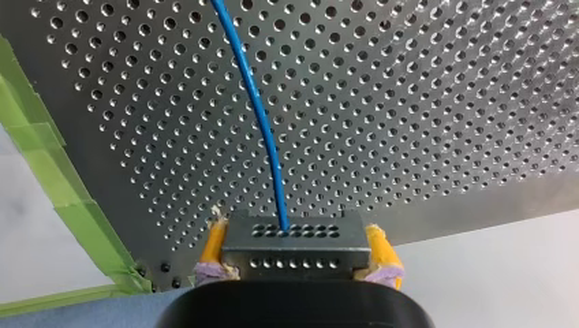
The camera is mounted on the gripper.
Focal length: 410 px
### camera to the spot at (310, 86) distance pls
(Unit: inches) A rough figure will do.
Around 14 inches.

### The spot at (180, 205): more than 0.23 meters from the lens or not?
Yes.

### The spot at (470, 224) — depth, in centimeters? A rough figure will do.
I'd say 47 centimeters.

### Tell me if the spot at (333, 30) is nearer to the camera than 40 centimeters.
Yes.

